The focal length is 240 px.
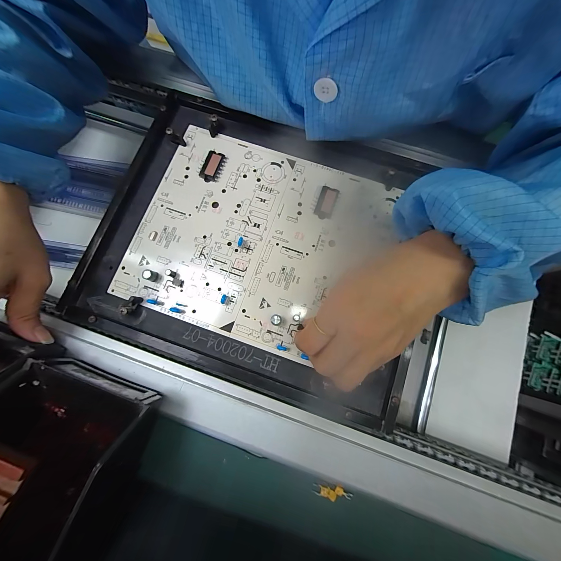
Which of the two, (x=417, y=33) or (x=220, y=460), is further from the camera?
(x=220, y=460)

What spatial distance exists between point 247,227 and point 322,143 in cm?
13.2

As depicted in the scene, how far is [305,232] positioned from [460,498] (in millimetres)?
273

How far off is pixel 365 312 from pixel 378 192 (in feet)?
0.543

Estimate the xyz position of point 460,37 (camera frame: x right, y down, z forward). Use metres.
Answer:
(0.114, -0.154, 0.151)

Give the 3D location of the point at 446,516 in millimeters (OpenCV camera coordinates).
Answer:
(142, 202, 205)

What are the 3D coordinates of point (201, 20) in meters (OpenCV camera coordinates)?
(-0.061, -0.201, 0.185)

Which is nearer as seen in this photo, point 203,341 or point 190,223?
point 203,341

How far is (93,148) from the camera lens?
0.388m

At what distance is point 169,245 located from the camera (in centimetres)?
24.8

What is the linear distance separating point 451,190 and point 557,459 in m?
1.064

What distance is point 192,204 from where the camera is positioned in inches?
10.12

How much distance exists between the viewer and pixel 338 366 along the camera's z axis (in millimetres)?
172

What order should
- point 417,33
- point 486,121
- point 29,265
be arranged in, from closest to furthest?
point 417,33 < point 29,265 < point 486,121

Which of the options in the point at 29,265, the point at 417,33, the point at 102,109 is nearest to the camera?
the point at 417,33

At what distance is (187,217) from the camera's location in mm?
255

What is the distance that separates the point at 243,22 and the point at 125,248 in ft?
0.709

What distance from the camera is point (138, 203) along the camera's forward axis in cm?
25.8

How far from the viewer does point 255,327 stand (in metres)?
0.233

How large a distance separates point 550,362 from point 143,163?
0.780 m

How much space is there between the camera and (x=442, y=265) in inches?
6.45

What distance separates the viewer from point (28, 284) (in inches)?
7.63

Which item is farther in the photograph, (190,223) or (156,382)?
(190,223)
